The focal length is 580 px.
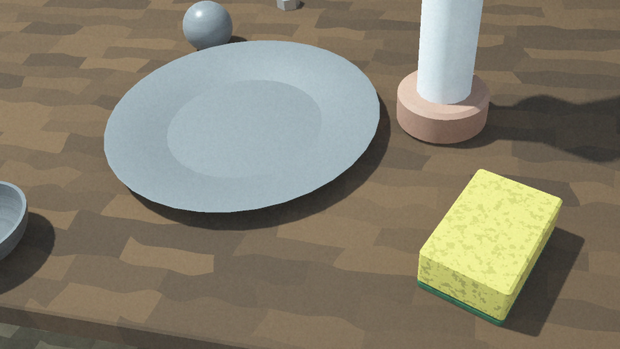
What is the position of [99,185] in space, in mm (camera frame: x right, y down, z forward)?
(-190, 10, 527)

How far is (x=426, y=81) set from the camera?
513mm

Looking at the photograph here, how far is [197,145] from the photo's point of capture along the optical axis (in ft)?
1.810

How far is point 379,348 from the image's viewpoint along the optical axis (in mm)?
388

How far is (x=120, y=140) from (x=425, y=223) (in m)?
0.291

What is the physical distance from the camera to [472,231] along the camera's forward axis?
1.329 feet

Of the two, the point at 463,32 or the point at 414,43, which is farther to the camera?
the point at 414,43

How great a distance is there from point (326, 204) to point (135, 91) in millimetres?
251

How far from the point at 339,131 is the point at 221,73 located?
0.551 ft

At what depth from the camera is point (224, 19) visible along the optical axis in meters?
0.650

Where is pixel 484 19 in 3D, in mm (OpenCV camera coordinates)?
(206, -184, 689)

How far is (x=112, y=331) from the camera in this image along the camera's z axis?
0.426m

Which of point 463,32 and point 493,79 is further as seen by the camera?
point 493,79

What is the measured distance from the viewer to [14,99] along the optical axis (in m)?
0.640

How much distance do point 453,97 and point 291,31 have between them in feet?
0.857

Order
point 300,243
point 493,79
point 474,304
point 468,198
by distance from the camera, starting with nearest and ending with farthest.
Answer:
point 474,304
point 468,198
point 300,243
point 493,79

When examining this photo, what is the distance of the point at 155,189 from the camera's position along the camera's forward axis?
1.620 feet
